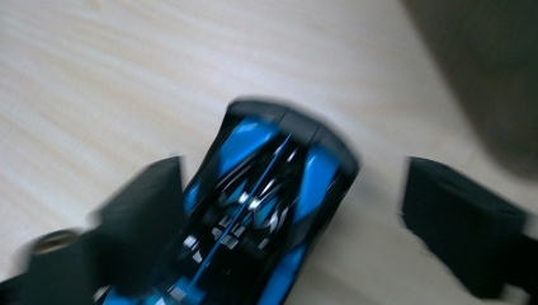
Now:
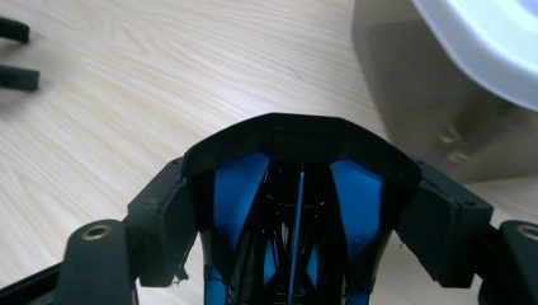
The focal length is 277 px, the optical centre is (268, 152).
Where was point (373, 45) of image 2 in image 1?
out of view
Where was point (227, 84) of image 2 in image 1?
[217, 47]
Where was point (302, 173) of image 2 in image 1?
on the gripper
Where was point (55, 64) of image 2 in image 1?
out of view
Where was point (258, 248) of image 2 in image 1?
moved
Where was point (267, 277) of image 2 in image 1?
moved
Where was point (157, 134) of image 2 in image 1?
[121, 125]
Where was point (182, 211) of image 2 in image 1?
on the gripper
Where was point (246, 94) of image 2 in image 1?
[246, 60]
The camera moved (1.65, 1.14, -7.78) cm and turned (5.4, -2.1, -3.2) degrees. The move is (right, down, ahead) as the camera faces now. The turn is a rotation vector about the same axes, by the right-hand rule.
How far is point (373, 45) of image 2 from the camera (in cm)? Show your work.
Same point in image 1: out of view, so can't triangulate
Depth by eye ≈ 29.4 cm
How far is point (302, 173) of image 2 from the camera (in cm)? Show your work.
Same point in image 1: it moves with the camera, so can't triangulate
Depth by eye ≈ 7.7 cm
